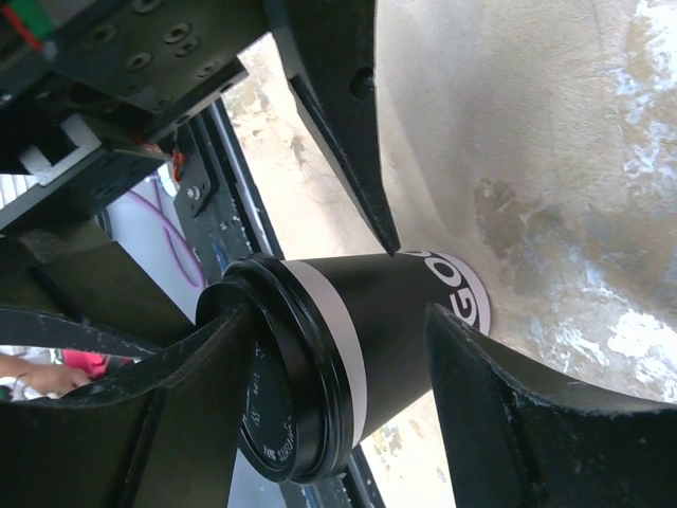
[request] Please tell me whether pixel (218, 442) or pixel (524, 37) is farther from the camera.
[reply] pixel (524, 37)
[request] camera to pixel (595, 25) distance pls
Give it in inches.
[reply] 6.0
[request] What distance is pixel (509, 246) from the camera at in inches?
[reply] 7.7
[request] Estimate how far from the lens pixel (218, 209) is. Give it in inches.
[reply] 16.2
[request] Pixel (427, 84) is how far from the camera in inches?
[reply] 8.3
